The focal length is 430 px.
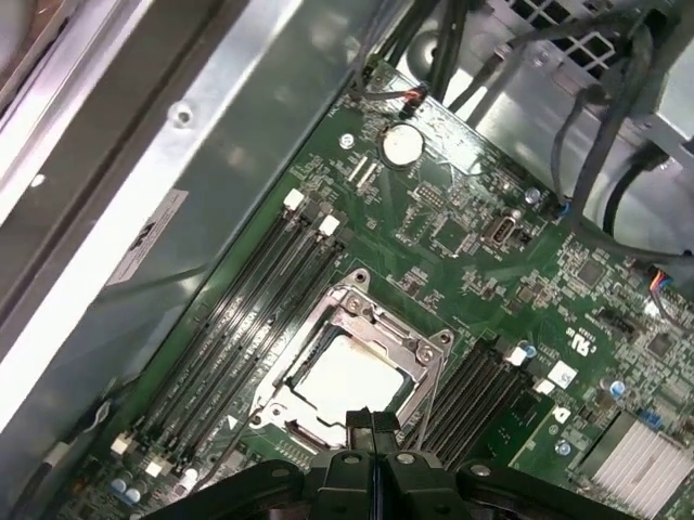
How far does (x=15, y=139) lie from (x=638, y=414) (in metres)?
0.382

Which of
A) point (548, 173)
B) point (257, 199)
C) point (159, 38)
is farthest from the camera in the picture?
point (548, 173)

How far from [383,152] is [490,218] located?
6.7 cm

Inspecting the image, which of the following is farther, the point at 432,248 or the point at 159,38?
the point at 432,248

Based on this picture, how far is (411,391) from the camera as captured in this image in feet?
0.756

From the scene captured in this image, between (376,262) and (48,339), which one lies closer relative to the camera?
(48,339)

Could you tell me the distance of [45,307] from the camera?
0.073 metres

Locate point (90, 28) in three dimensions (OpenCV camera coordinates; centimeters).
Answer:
(-14.0, -12.9, 23.1)

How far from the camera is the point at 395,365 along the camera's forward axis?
22.6 cm

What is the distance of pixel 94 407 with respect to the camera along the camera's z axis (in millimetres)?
201

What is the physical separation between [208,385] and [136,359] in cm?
3.9

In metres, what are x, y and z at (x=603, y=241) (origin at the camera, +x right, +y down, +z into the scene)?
(0.136, -0.013, 0.225)

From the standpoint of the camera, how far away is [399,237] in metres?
0.227

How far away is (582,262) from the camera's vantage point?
23.3 centimetres

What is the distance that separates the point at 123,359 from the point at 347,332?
0.106m

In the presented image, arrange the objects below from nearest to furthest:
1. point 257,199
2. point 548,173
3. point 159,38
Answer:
1. point 159,38
2. point 257,199
3. point 548,173

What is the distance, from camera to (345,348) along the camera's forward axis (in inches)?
8.77

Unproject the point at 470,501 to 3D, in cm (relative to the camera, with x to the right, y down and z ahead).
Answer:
(3.1, 5.9, 10.7)

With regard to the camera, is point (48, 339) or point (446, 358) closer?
point (48, 339)

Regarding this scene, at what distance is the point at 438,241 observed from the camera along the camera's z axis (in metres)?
0.228

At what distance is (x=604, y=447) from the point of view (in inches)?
9.30

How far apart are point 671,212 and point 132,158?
0.286 metres

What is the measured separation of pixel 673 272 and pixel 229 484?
26.9 cm
